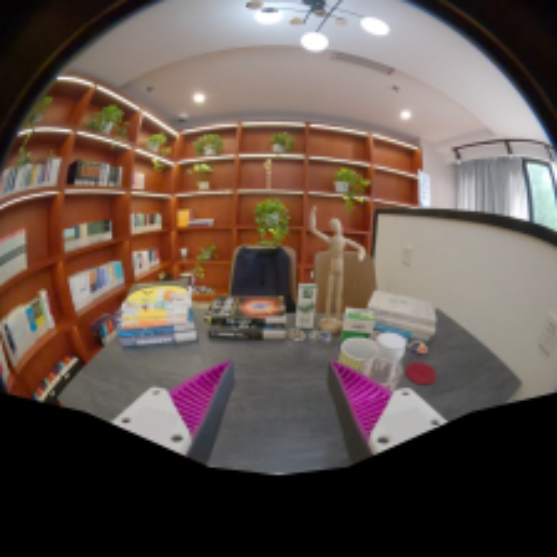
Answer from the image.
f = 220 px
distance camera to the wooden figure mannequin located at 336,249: 56.9 centimetres
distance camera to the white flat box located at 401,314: 55.9 centimetres
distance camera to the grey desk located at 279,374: 43.9 centimetres
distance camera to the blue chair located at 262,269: 121.7 centimetres
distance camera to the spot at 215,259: 272.8 centimetres
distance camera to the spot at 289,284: 111.6 centimetres
